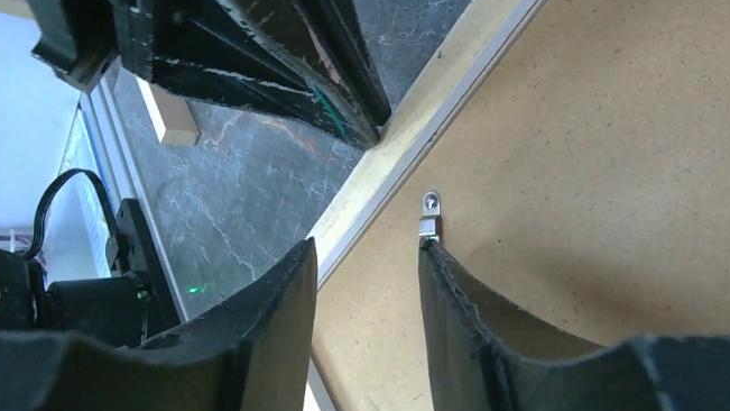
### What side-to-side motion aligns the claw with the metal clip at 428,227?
Right 22mm

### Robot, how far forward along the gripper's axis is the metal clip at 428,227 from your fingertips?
18mm

